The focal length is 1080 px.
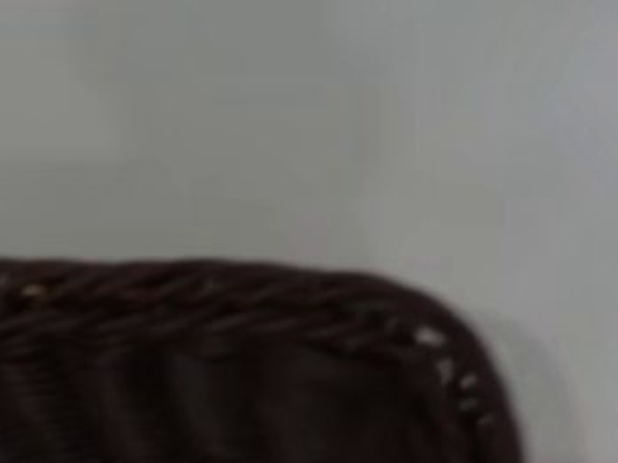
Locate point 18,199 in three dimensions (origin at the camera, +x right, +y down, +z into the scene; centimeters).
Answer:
(-10.0, -1.1, 36.7)

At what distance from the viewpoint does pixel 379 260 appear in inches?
14.15

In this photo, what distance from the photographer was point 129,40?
384mm

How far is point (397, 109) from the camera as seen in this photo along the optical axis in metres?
0.379

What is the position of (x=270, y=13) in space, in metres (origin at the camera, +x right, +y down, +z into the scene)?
(-0.014, -0.077, 0.389)

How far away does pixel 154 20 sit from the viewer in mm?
387

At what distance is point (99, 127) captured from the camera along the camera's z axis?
0.376m

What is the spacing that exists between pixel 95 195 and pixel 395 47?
0.117 meters

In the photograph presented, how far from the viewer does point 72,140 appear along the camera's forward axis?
37.5cm

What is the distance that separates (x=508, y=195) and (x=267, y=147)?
0.271 feet

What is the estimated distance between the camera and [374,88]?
38.1 centimetres

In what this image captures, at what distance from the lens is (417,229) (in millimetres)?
364

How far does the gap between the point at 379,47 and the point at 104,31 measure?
97 mm

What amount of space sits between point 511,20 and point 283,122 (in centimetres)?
8.8

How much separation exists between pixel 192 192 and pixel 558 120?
12.6 centimetres

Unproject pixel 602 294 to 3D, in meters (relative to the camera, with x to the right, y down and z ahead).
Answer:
(0.094, 0.020, 0.359)

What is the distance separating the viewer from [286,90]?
0.381 metres

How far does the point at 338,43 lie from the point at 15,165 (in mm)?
121
